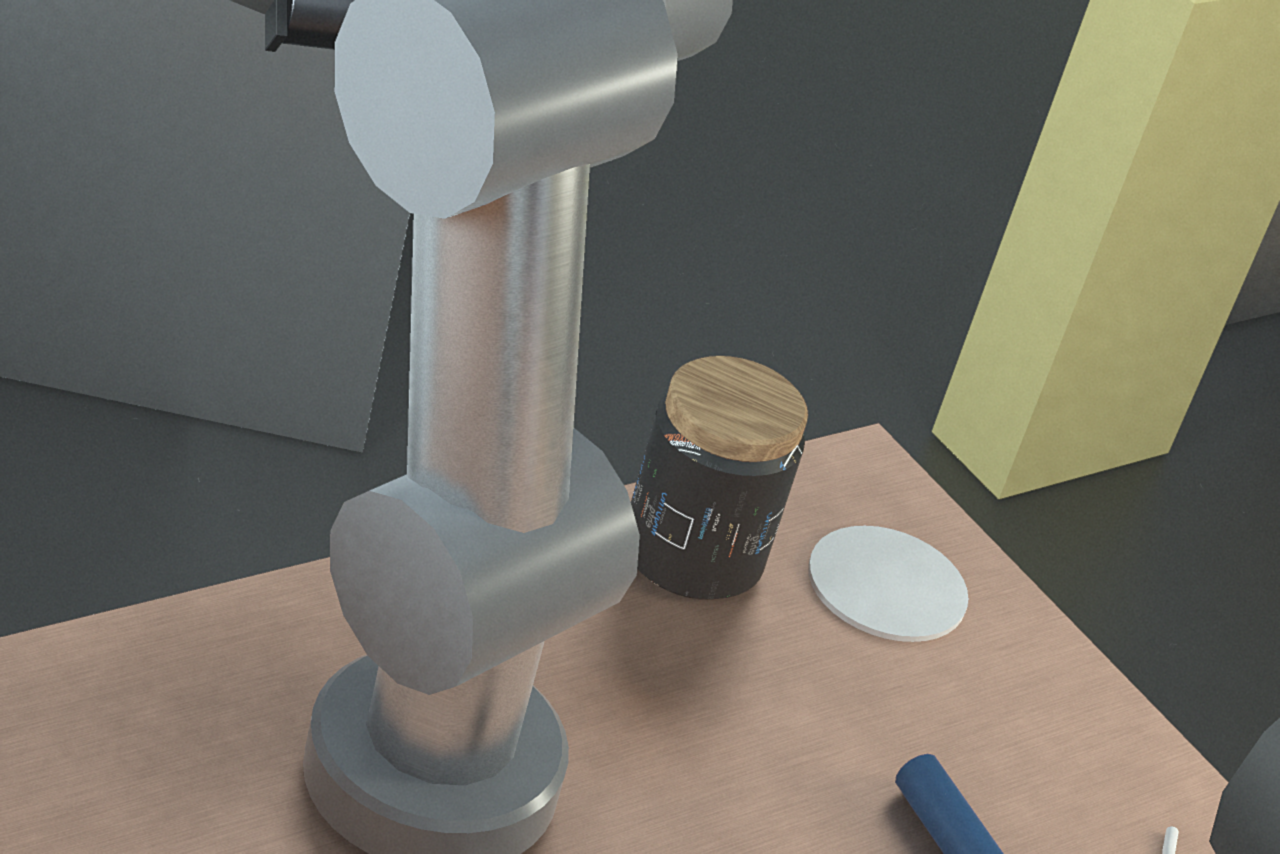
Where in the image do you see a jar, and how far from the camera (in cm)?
[717,476], 132.7 cm

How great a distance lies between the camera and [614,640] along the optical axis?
134.5 cm

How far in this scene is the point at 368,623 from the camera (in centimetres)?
113.9

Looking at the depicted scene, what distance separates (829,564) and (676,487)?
0.130 metres

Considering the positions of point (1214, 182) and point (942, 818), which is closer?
point (942, 818)

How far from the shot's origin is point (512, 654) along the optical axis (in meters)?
1.127

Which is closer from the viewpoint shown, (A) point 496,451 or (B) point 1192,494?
(A) point 496,451

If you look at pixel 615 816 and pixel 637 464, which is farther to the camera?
pixel 637 464

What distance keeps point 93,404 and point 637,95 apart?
1.480 m

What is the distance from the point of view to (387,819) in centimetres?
116.9

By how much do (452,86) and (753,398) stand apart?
1.325 feet

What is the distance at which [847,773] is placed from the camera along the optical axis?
1.304m

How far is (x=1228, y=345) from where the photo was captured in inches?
115.78

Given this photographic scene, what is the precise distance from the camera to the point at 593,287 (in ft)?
9.023

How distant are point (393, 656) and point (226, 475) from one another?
1272 millimetres

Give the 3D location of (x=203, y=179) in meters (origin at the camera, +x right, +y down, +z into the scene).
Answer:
(-0.388, -0.220, 2.266)

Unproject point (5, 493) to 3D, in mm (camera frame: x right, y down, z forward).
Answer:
(-569, 60, 2289)

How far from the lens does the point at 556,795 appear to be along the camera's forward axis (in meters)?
1.210
